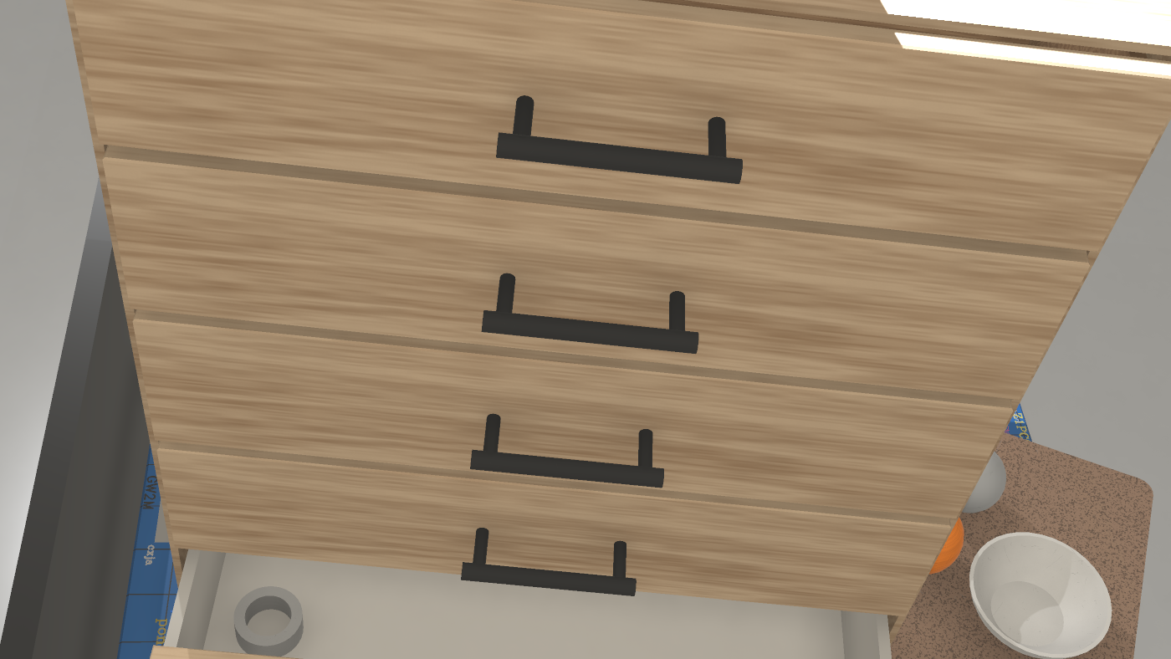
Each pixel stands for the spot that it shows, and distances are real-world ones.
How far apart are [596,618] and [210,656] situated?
11.53 inches

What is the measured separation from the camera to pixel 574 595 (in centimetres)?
109.9

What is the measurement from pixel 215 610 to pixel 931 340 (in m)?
0.561

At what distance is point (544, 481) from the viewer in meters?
0.891

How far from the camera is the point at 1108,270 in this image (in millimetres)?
2342

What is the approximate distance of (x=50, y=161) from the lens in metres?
2.250

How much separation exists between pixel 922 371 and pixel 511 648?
1.353ft

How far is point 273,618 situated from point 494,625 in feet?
0.515

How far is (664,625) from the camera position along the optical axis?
1.090 m

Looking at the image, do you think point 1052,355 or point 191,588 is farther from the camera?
point 1052,355

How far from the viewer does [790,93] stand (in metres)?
0.654

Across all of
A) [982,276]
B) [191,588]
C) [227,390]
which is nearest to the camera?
[982,276]

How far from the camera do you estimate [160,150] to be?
27.39 inches

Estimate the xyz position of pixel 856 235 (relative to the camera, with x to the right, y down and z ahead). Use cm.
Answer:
(13.2, -4.6, 72.2)

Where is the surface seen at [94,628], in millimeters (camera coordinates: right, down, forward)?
(-352, 214, 1068)

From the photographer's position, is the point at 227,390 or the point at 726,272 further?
the point at 227,390

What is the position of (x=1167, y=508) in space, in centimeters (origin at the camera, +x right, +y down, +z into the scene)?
(79.9, 24.5, 204.7)

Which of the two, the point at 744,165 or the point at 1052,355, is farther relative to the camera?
the point at 1052,355

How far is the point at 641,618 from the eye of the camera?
42.99 inches

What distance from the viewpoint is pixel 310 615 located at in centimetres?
106.5

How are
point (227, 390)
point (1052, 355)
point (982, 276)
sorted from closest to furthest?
point (982, 276), point (227, 390), point (1052, 355)

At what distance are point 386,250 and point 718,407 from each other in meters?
0.208

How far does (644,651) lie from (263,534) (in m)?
0.298
